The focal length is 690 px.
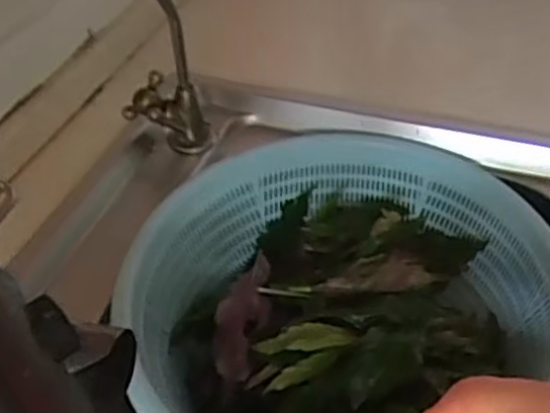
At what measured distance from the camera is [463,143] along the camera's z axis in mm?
585

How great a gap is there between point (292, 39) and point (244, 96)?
354mm

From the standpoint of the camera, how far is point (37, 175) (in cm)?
59.1

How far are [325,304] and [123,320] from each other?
0.144m

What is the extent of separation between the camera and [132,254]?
1.661 feet

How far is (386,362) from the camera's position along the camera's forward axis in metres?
0.453

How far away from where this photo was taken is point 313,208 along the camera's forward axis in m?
0.628

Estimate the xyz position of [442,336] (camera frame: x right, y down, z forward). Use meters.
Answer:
(0.122, 0.095, 0.494)

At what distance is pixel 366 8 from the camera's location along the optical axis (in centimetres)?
86.0

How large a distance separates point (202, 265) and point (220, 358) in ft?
0.309

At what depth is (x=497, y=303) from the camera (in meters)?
0.553

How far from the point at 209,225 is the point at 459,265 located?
215 mm

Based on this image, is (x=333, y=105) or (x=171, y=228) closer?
(x=171, y=228)

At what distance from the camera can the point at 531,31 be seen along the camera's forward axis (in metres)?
0.953

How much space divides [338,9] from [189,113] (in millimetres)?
370

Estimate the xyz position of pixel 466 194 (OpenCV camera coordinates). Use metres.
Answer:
(0.163, -0.010, 0.577)

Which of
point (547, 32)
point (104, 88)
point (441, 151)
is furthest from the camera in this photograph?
point (547, 32)

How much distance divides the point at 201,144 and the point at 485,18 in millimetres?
474

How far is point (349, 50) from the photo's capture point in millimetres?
945

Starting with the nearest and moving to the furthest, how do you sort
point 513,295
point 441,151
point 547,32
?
point 513,295
point 441,151
point 547,32

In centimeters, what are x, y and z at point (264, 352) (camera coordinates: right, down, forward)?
(-0.7, 10.5, 50.0)

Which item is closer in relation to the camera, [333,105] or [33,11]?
[333,105]

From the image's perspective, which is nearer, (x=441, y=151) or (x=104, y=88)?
(x=441, y=151)
